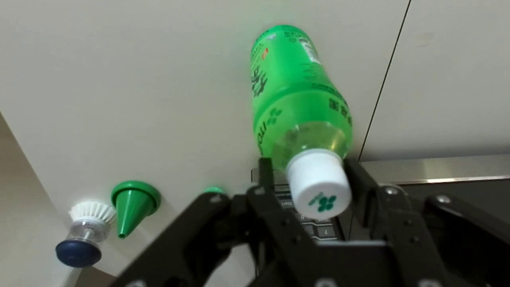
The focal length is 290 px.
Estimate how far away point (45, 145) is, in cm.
37.7
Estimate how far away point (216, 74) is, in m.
0.323
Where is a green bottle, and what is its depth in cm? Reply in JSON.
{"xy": [301, 114], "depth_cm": 16.8}
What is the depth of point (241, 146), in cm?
38.5
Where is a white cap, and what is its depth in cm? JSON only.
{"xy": [317, 180], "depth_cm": 14.2}
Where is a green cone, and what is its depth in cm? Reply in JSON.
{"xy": [135, 195], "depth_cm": 40.8}
